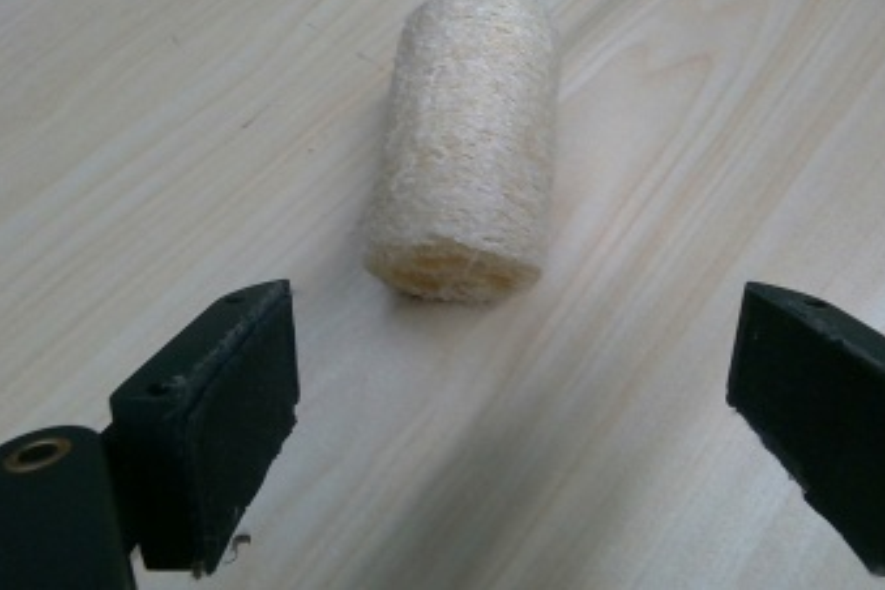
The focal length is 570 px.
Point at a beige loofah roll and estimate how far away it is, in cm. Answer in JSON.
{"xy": [458, 210], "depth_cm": 12.8}
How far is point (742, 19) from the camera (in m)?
0.208
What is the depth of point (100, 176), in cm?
19.2
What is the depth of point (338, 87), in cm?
20.2
